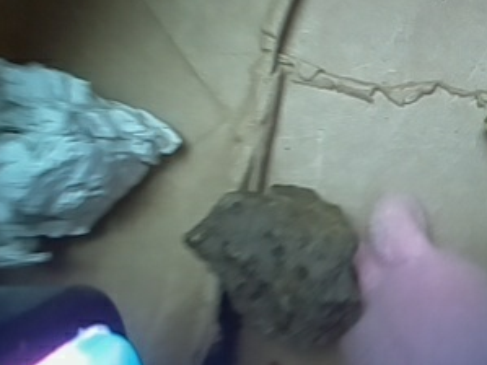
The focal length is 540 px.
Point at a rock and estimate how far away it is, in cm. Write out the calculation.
Location: (279, 246)
Edges: (238, 193), (343, 332)
Size in the image = sqrt((343 - 238)**2 + (332 - 193)**2) = 174 px
Actual size ~ 3.8 cm
Distance = focal length * actual size / size in the image = 540 * 3.8 / 174 = 11.8 cm
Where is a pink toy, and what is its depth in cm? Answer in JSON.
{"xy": [438, 359], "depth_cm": 10.6}
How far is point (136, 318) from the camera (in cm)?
14.6
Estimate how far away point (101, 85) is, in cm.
15.4
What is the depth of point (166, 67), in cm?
15.2
